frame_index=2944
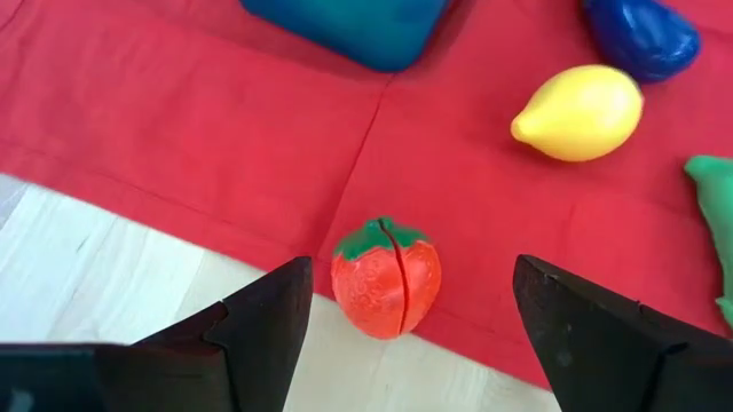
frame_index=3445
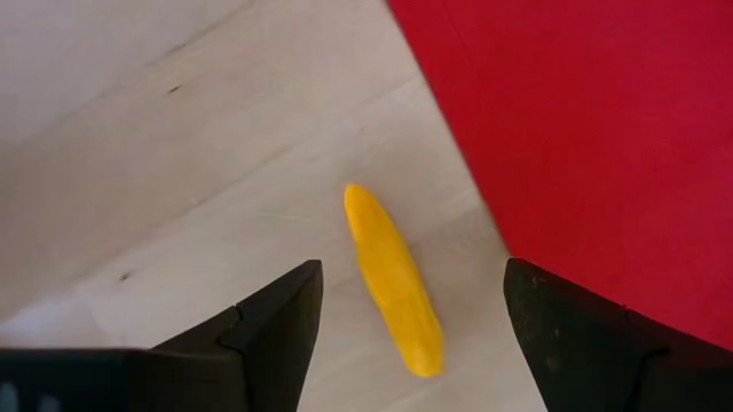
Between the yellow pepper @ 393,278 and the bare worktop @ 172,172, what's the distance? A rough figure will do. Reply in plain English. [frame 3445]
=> Looks like 7 cm.
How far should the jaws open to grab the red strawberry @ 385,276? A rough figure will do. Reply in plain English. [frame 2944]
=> 4 cm
